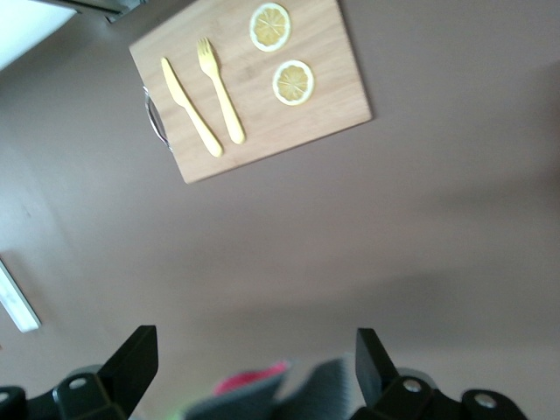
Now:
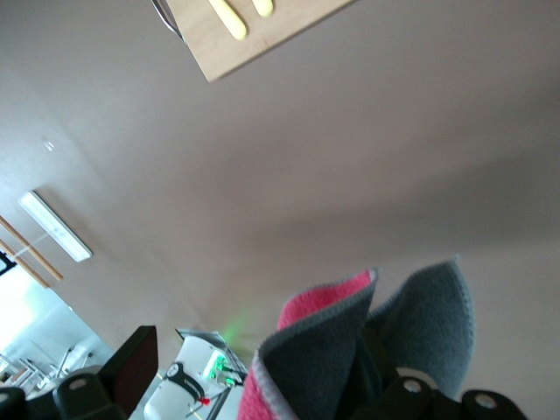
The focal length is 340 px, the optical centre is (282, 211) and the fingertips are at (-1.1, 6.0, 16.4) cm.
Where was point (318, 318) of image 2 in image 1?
[236, 395]
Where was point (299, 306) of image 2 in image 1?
[225, 385]
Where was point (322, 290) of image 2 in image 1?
[246, 374]
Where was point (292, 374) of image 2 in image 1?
out of view
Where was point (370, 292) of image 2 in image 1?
[281, 378]
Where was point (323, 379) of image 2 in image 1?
out of view
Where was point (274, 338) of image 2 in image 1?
[199, 406]
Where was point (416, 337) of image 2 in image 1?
[307, 415]
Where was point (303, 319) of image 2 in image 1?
[223, 395]
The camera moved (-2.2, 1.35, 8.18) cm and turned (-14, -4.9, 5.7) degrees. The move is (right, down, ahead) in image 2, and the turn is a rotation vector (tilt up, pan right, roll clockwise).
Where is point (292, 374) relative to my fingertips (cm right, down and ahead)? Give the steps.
Same point in image 1: out of view, so can't triangulate
Depth ≈ 15.3 cm
Right of the camera = (x − centre x) × depth / focal length = (292 − 282) × 15.3 / 340 = 0.5 cm
Down from the camera = (y − centre y) × depth / focal length = (374 − 211) × 15.3 / 340 = 7.3 cm
From the fingertips = (right, down, depth) − fingertips = (0.5, 7.3, 15.3) − (-1.1, 6.0, 16.4) = (1.6, 1.3, -1.1) cm
Is that point where the fingertips would close? maybe
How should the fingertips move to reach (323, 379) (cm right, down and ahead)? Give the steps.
Same point in image 1: out of view, so can't triangulate
Depth ≈ 15.6 cm
Right of the camera = (x − centre x) × depth / focal length = (323 − 282) × 15.6 / 340 = 1.9 cm
Down from the camera = (y − centre y) × depth / focal length = (379 − 211) × 15.6 / 340 = 7.7 cm
From the fingertips = (right, down, depth) − fingertips = (1.9, 7.7, 15.6) − (-1.1, 6.0, 16.4) = (3.0, 1.7, -0.8) cm
Is that point where the fingertips would close? maybe
